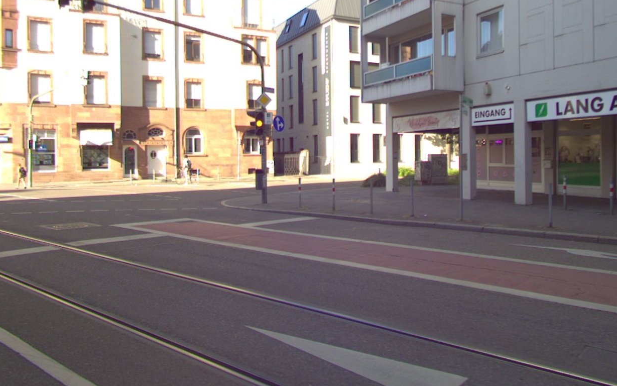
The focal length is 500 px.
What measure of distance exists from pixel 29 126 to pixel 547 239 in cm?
3340

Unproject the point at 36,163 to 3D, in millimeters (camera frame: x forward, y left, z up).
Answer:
(33845, 18481, 1943)

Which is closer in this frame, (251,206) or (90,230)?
(90,230)

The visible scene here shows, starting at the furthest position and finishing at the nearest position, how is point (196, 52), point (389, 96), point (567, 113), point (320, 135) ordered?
point (320, 135)
point (196, 52)
point (389, 96)
point (567, 113)

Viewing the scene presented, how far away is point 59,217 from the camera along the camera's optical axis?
1394 cm

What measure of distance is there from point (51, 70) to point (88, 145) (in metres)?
5.57

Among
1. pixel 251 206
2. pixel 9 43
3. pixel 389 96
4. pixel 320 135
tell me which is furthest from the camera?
pixel 320 135

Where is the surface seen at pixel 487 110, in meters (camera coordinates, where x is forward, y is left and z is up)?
(16.58, -5.97, 2.67)

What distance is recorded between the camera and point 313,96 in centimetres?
4651

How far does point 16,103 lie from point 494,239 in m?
33.1

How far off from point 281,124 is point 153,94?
22381 mm

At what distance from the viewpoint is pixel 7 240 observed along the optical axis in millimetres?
9630

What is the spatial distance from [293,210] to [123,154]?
24.7 m

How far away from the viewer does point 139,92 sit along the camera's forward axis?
119 feet

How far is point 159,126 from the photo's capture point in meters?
36.9

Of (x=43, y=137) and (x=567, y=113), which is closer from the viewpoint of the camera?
(x=567, y=113)

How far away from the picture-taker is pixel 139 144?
119 feet

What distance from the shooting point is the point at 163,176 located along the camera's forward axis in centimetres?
3752

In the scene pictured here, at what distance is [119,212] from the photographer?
15.4 m

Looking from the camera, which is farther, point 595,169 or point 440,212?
point 595,169

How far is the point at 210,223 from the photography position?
42.1 ft

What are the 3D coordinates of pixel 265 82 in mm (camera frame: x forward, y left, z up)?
(39544, 3422, 8583)

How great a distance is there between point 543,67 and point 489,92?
81.0 inches
